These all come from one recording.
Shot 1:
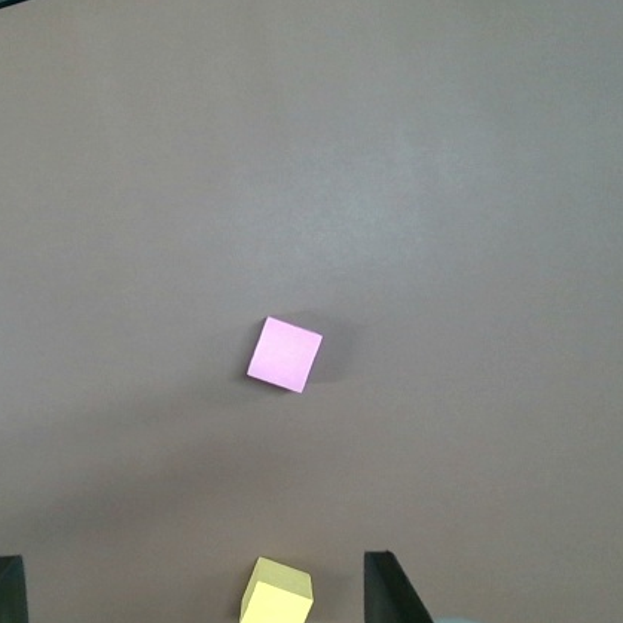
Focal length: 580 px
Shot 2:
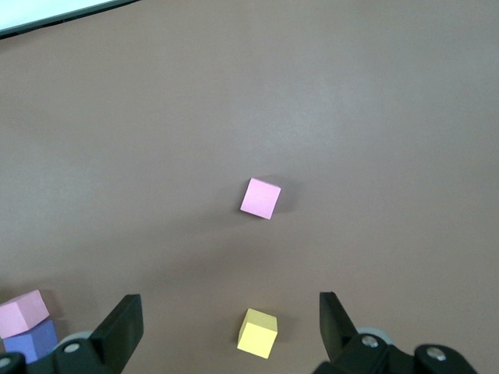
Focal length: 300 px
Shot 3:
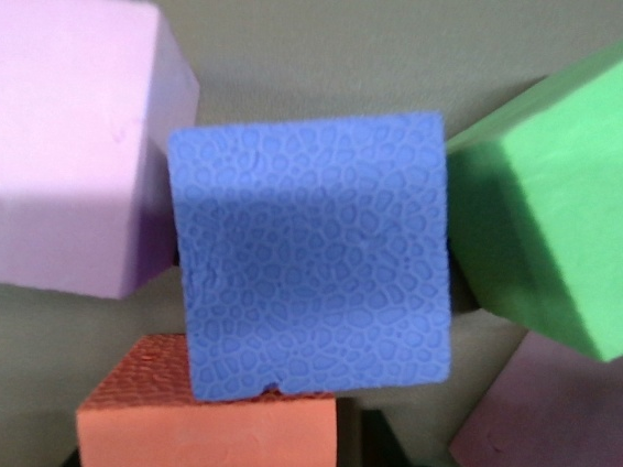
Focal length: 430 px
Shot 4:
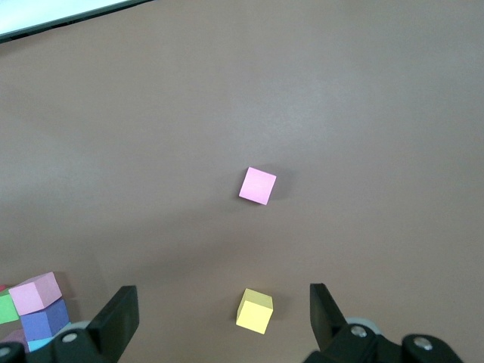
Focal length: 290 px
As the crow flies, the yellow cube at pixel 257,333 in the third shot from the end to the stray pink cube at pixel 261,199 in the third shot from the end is 26.3 cm.
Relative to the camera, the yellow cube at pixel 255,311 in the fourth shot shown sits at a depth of 61.5 cm.
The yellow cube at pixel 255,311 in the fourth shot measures 7.1 cm across.
